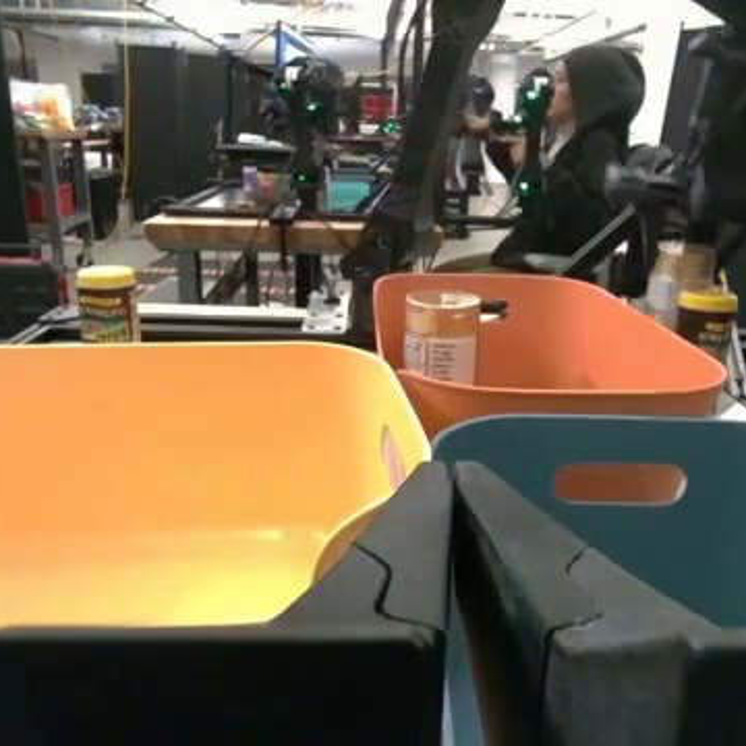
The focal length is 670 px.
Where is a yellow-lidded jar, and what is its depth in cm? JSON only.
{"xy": [106, 282], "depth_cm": 60.1}
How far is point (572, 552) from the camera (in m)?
0.07
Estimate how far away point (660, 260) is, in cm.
66.0
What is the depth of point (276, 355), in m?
0.38
